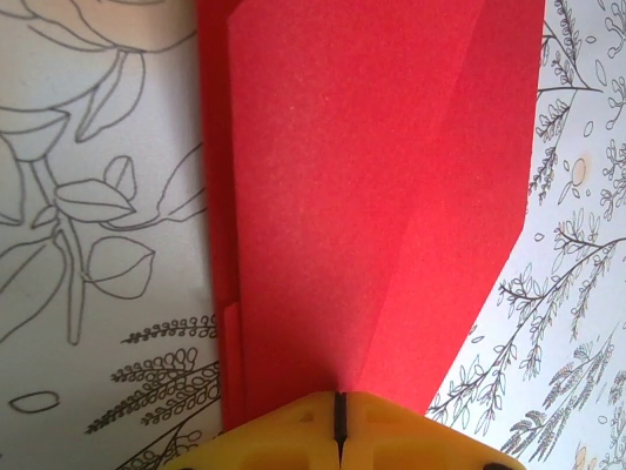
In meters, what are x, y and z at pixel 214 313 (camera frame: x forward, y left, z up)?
(0.075, 0.016, -0.013)

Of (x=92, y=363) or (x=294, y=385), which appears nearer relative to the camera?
(x=92, y=363)

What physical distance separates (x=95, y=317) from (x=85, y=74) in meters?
0.032

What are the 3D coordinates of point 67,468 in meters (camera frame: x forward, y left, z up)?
(0.065, 0.035, -0.033)

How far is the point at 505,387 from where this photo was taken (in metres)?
0.139

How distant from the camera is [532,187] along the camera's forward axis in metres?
0.128

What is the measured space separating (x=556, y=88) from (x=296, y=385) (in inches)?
4.21

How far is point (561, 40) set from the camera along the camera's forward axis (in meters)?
0.123

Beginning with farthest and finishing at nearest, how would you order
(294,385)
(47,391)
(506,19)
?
1. (506,19)
2. (294,385)
3. (47,391)

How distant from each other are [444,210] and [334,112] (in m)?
0.041

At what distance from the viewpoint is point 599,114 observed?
0.476 feet

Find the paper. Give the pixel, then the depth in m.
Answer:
[374, 176], 0.089 m

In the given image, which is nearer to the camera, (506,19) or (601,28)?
(506,19)

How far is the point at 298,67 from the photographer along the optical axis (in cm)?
7.4

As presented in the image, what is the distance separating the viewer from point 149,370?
0.229 ft

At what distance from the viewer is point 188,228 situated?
0.070m

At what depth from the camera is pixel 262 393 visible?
82mm
